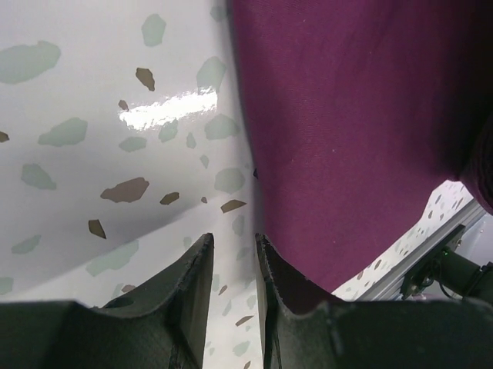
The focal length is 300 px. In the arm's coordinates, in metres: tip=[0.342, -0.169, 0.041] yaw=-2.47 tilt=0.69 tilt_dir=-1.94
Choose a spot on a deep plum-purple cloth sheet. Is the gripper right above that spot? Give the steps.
Deep plum-purple cloth sheet: at (365, 92)
Where the gripper would land: (205, 208)
Gap right in the image ≈ 0.100 m
Gap up in the image ≈ 0.056 m
Image right, in the arm's axes = (cos(yaw), sin(yaw)) = (cos(-2.47), sin(-2.47)) = (-0.783, -0.622)
Image up, in the arm's axes = (-sin(yaw), cos(yaw)) = (0.622, -0.783)
Move = gap right · image right + gap up · image up = 0.100 · (-0.783, -0.622) + 0.056 · (0.622, -0.783) = (-0.043, -0.106) m
New position = tip + move = (0.342, -0.169) + (-0.043, -0.106) = (0.299, -0.275) m
Distance to move = √((-0.043)² + (-0.106)²) = 0.114 m
Lined up (within 0.02 m)? 0.114 ≥ 0.02, so no
